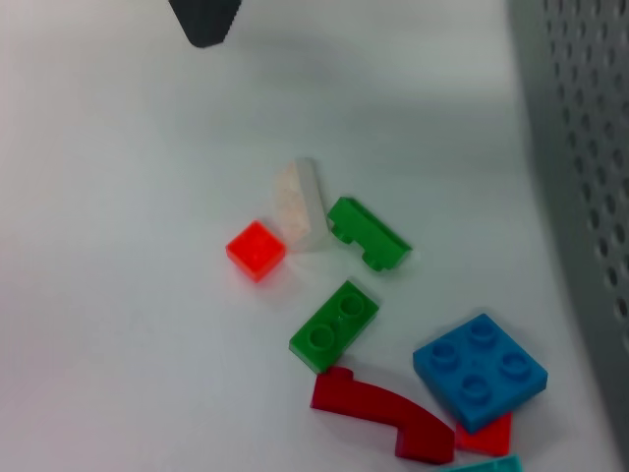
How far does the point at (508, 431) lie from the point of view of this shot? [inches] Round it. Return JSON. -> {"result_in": 8}
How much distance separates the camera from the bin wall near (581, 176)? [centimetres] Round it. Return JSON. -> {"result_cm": 21}
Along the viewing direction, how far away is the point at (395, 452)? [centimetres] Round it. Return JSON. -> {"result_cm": 20}
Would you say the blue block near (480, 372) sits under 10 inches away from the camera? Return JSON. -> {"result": true}
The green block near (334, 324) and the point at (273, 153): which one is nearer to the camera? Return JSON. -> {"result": "green block near (334, 324)"}
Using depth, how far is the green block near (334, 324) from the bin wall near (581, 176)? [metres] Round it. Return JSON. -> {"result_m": 0.10}
